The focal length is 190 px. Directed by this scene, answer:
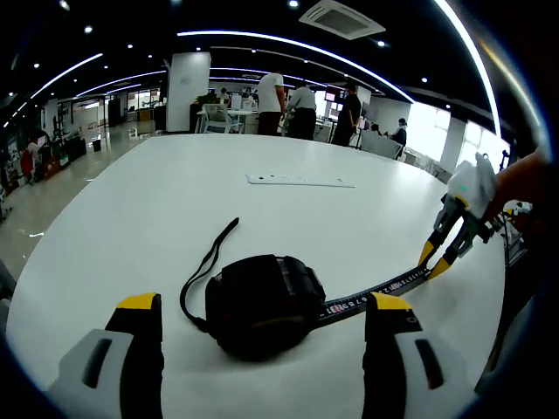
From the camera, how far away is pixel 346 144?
278.3 cm

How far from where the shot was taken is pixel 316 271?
8.28 inches

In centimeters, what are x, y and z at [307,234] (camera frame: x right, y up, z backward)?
(5.1, -3.1, -26.9)

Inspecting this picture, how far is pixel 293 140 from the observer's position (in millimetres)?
895

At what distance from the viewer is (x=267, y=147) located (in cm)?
69.7

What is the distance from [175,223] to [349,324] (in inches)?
10.27

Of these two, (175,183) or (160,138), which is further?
(160,138)

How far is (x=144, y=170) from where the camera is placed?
38.7 cm

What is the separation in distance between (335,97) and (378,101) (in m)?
4.25

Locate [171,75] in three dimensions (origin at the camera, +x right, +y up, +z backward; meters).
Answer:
(-2.823, 3.865, -3.491)

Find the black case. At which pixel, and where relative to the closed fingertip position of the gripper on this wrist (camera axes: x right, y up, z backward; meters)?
(263, 292), offset (-0.008, 0.015, 0.021)

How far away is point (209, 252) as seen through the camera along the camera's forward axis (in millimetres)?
202

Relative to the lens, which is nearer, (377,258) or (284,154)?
(377,258)

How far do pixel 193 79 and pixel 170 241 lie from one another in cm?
574.7

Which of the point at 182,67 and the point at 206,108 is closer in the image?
the point at 206,108

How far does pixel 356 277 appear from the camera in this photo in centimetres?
20.9

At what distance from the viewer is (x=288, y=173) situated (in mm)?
469

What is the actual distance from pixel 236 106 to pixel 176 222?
5.48 meters
